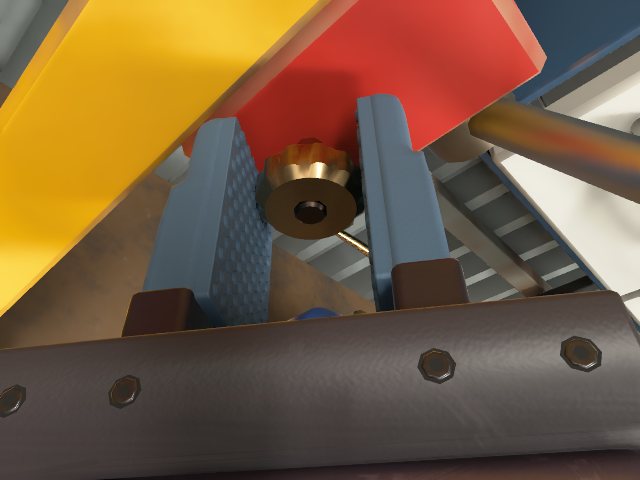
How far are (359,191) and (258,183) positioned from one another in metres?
0.025

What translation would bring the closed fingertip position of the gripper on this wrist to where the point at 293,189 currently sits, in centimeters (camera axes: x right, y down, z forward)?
(-0.4, 0.9, -1.6)

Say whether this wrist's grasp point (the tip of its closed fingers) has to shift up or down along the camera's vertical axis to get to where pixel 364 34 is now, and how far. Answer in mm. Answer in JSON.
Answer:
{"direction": "up", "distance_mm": 26}

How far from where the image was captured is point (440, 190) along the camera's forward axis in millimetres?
556

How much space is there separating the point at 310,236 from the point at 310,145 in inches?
0.99

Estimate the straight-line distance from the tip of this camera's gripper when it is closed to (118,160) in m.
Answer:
0.056

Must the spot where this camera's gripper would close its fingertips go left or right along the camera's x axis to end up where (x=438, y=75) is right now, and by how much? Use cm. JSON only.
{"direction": "right", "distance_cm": 3.2}

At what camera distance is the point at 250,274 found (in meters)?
0.112

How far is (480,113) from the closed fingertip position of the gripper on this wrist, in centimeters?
5.4

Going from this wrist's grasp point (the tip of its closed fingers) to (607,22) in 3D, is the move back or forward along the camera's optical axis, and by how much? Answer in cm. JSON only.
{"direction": "forward", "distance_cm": 7.3}

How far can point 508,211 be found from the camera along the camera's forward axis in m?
0.640

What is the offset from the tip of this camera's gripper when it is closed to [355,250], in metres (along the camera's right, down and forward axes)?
(0.055, 0.036, 0.574)

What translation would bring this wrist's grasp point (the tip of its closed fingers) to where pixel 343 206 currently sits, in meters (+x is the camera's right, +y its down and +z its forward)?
(0.009, 0.012, -0.011)

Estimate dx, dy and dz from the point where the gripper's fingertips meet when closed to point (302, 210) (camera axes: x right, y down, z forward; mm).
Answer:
(-2, 13, -12)

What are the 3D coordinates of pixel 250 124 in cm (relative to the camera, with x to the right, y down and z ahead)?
(-1.9, -3.1, 12.8)

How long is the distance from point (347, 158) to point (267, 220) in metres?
0.026

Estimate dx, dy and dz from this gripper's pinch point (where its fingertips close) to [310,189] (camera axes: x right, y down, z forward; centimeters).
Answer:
(0.0, 0.9, -1.6)

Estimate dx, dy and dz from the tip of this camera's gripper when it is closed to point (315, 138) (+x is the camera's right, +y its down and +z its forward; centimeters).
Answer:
(0.2, -0.7, 0.1)

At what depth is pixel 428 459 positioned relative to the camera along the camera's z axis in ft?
0.191

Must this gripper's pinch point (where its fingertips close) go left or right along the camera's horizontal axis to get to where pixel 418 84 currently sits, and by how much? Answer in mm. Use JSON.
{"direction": "right", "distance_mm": 27}
